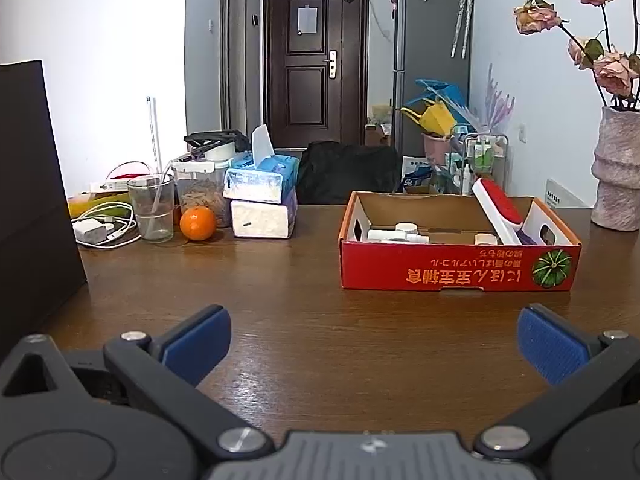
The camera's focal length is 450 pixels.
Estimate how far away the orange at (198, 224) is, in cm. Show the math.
Actual span ≈ 6.2 cm
Endpoints: (198, 205), (198, 242)
Span in pixels = 242 - 205 = 37 px
Depth = focal length × actual span / span in pixels = 450 × 6.2 / 37 = 75.4 cm
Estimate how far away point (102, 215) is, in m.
0.774
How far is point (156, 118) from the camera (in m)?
2.775
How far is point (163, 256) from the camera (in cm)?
66.4
